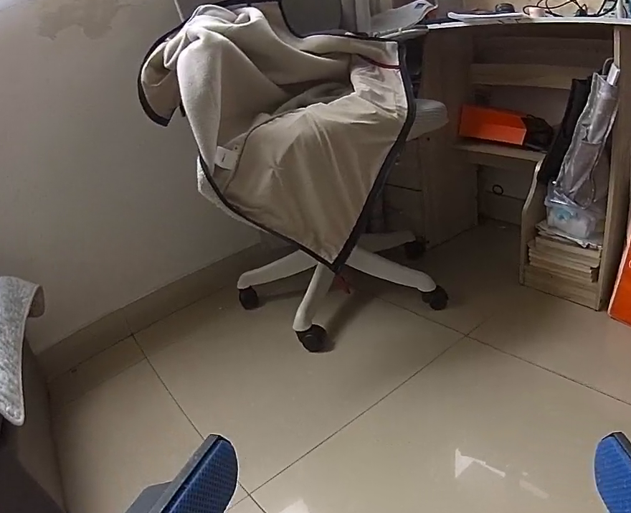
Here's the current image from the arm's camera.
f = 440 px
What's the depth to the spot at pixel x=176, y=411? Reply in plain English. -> It's roughly 89.2 cm from the lens.
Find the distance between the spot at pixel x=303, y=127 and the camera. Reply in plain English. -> 77.1 cm, roughly.
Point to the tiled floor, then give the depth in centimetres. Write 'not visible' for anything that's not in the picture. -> x=490, y=465, 61.6 cm
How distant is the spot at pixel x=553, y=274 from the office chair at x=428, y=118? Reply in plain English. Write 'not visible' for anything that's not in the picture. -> Best guess: 51.2 cm.
